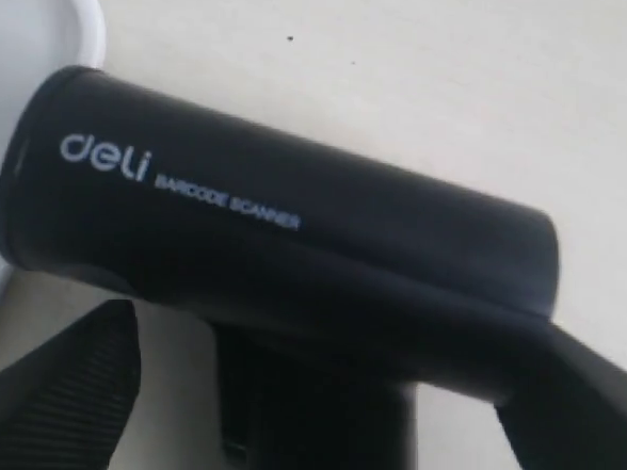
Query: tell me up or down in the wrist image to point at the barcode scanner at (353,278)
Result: Up.
